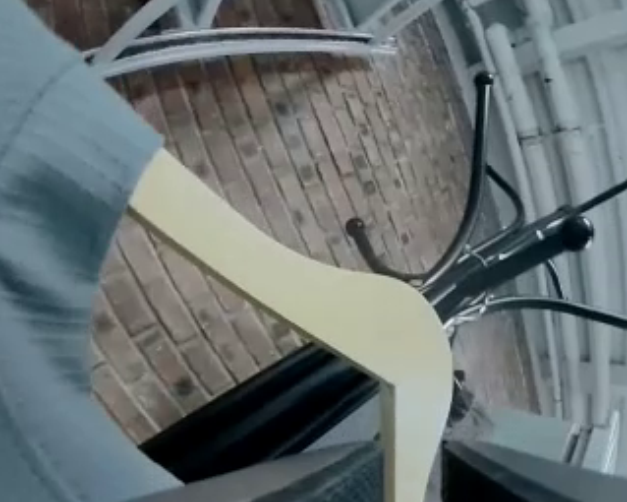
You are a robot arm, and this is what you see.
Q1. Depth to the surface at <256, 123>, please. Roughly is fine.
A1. approx. 28 inches

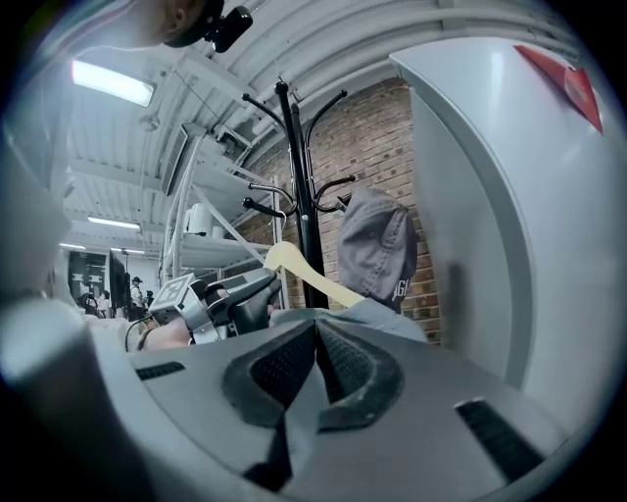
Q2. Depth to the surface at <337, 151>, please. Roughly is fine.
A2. approx. 35 inches

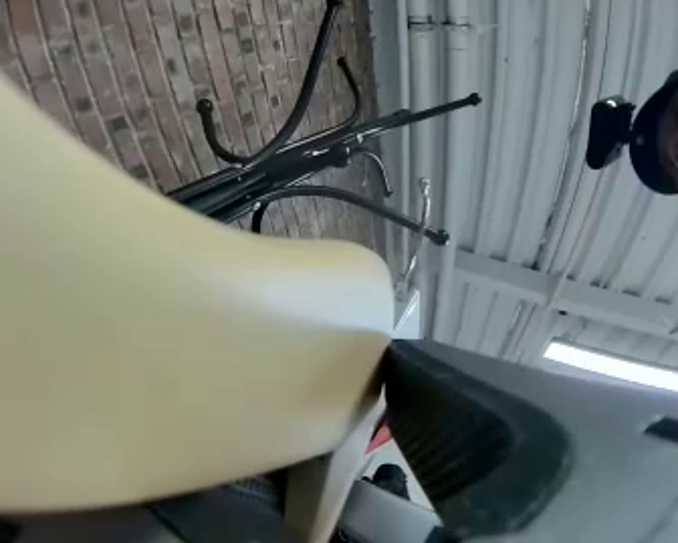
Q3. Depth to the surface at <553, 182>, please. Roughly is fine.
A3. approx. 57 inches

